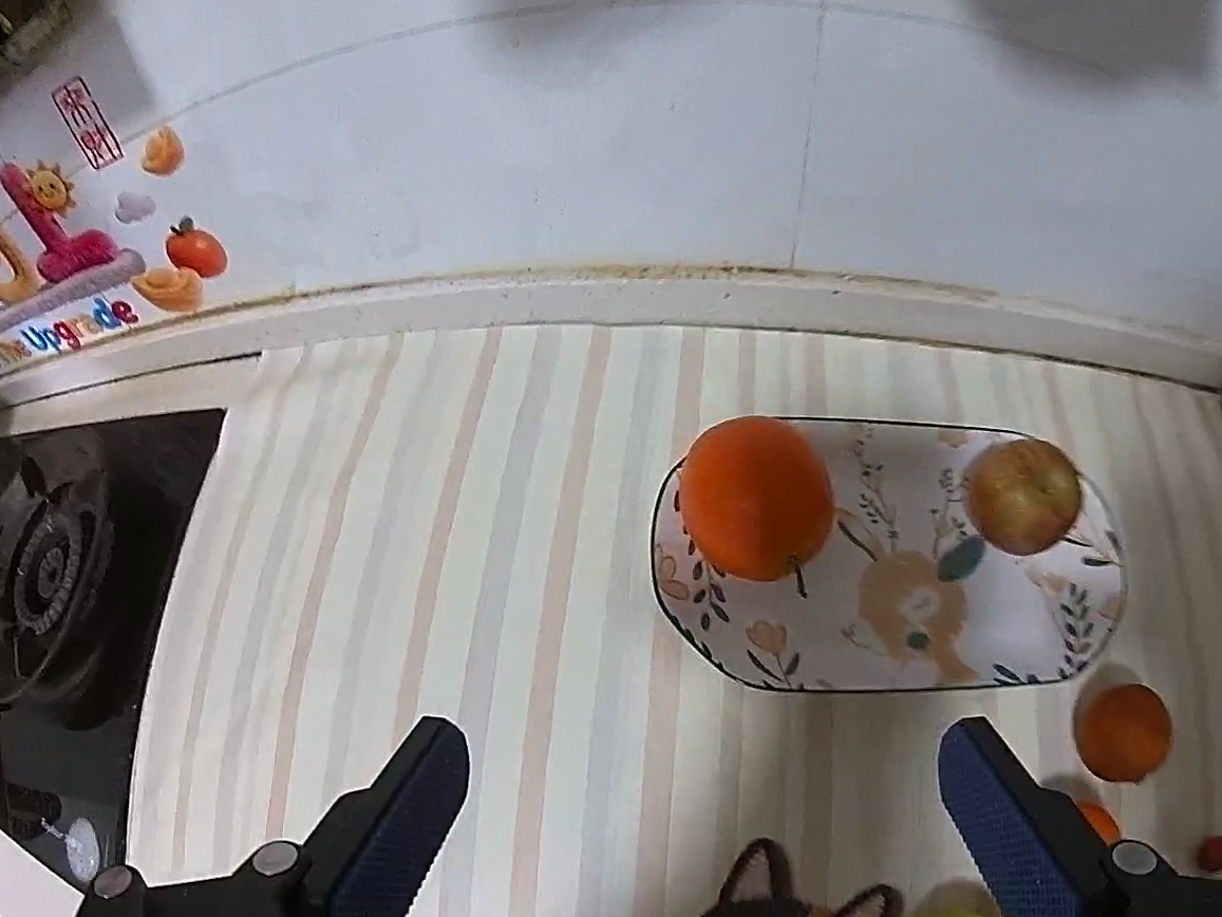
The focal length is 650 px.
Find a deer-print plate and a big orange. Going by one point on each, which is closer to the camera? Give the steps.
Deer-print plate: at (909, 603), depth ~ 33.9 cm
Big orange: at (757, 503), depth ~ 29.2 cm
Depths: 29.2 < 33.9
Closer to the camera: big orange
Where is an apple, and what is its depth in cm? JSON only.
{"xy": [1021, 488], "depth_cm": 30.2}
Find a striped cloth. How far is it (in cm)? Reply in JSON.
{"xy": [423, 522], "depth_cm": 37.0}
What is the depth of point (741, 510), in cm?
29.3
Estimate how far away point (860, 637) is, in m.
0.331
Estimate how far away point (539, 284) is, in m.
0.395
